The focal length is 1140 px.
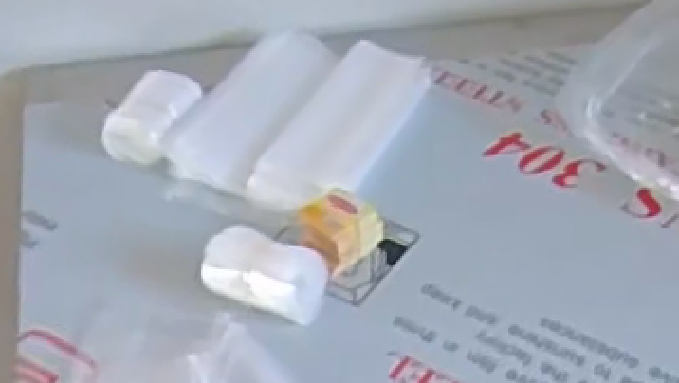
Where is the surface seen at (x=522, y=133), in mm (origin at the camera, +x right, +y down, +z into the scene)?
(155, -49, 961)

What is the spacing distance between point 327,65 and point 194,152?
0.16 metres

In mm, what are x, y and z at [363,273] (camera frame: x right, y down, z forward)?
(17, 60, 836)

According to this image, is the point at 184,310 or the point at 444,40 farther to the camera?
the point at 444,40

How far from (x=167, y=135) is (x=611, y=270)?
36.3 centimetres

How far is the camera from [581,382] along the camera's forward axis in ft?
2.50

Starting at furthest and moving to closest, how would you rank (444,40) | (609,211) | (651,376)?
(444,40), (609,211), (651,376)

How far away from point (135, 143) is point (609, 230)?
1.248 feet

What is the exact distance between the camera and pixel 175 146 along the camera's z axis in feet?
3.00

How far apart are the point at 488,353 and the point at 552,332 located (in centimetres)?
5.1

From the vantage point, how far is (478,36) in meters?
1.06

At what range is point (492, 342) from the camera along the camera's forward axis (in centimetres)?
79.3

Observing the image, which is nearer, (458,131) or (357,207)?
(357,207)

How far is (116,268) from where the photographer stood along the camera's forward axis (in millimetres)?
856

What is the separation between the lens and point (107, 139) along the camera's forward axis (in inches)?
36.51

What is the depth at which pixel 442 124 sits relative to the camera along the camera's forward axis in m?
0.96

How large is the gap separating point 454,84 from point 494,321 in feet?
0.89

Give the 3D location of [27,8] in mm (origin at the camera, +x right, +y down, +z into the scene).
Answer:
(-280, -165, 1046)

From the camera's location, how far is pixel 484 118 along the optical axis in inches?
38.38

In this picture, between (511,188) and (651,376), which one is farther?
(511,188)

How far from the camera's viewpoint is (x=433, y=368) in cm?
77.5

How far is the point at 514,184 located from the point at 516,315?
137mm

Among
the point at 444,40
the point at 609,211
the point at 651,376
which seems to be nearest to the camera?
the point at 651,376
